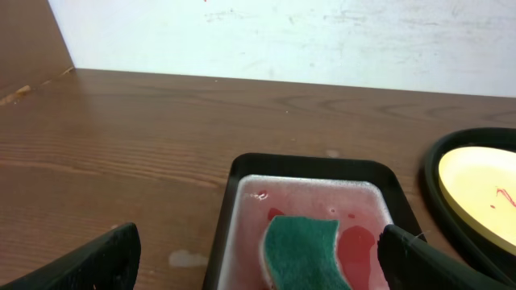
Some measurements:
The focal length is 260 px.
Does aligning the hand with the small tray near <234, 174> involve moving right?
no

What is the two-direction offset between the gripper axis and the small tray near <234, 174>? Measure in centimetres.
3.1 cm left, 10.0 cm down

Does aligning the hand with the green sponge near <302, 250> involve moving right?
yes

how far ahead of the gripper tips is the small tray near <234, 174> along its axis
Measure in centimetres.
20.0 cm

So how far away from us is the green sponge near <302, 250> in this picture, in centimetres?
23.2 cm

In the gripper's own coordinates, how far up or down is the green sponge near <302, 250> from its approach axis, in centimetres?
11.3 cm down

